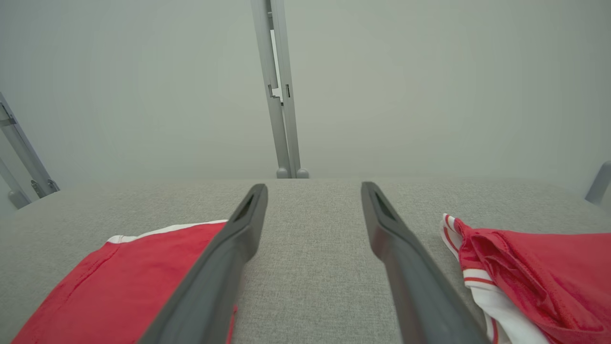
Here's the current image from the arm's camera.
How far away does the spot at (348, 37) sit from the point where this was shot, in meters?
0.587
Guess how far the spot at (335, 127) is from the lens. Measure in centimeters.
69.2
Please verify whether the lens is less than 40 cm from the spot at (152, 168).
no
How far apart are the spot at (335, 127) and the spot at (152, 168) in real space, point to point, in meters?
0.672
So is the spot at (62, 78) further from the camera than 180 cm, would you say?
no
